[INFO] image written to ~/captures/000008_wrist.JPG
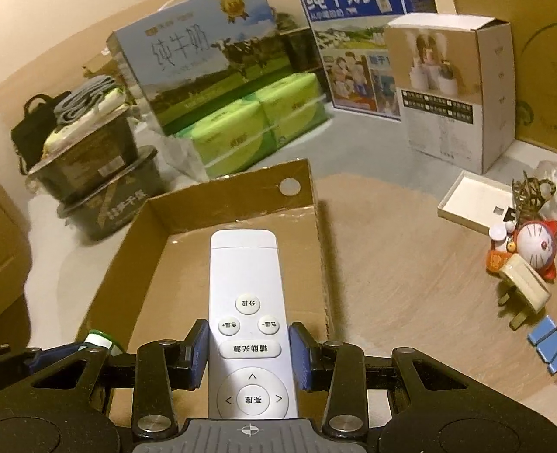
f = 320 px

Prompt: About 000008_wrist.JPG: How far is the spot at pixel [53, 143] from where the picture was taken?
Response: Around 87.8 centimeters

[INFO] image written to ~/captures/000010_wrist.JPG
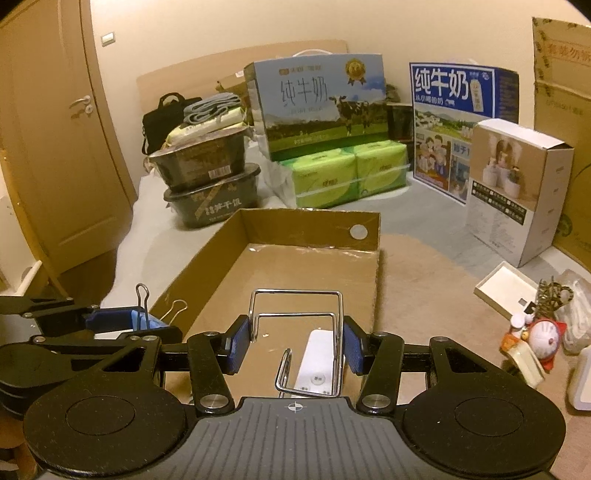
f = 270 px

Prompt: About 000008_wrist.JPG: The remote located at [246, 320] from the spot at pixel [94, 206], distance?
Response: Around 43.5 centimeters

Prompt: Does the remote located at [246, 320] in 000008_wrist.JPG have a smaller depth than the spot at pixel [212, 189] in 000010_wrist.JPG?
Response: Yes

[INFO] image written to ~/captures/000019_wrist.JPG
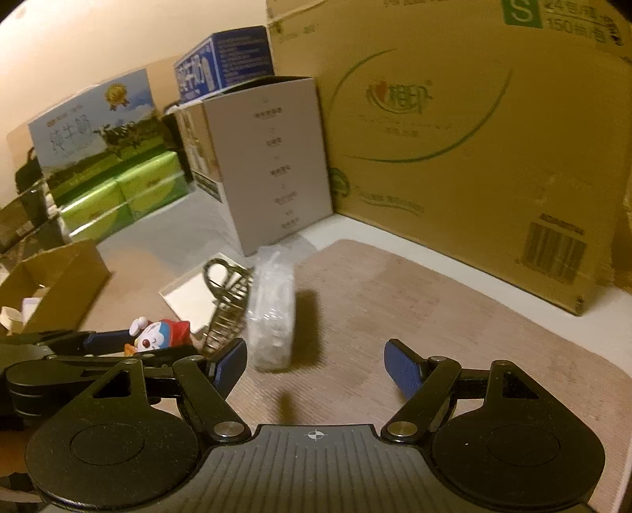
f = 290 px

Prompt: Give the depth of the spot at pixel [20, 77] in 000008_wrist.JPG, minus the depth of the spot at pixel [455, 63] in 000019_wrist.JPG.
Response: 84.6 centimeters

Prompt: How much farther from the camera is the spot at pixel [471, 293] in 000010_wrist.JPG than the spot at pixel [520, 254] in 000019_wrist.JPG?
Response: 8.2 centimeters

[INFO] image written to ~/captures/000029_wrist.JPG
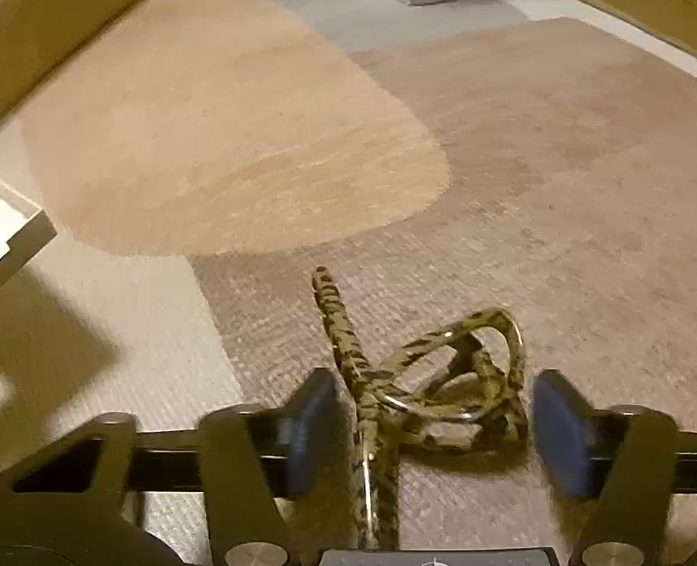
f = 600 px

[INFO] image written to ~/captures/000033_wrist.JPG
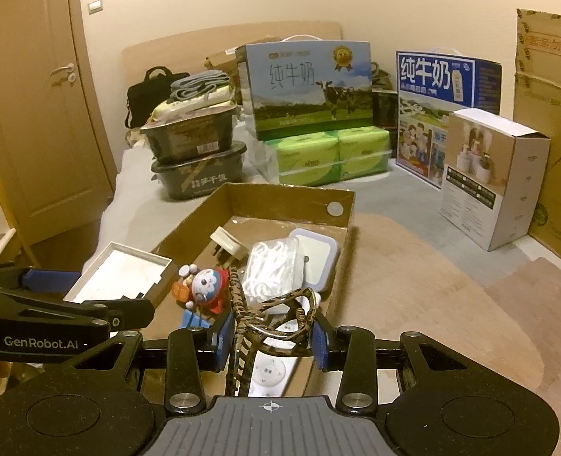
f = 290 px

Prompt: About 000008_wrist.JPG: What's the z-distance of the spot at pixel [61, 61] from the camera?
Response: Around 109.8 centimeters

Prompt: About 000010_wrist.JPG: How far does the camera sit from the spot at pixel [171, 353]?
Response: Around 8.4 centimeters

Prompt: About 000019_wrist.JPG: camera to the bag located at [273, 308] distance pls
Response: Around 19.2 centimeters

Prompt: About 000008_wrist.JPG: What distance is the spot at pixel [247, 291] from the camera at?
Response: Around 14.3 centimeters

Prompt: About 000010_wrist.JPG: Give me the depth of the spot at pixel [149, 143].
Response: Around 122.3 centimeters

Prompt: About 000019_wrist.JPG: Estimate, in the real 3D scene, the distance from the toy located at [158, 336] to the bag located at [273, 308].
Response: Around 8.4 centimeters

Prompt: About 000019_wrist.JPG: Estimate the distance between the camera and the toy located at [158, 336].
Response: Around 18.2 centimeters

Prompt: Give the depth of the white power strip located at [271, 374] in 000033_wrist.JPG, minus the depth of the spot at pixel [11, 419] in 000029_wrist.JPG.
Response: 6.7 centimeters

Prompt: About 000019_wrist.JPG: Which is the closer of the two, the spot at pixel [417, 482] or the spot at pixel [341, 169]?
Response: The spot at pixel [417, 482]

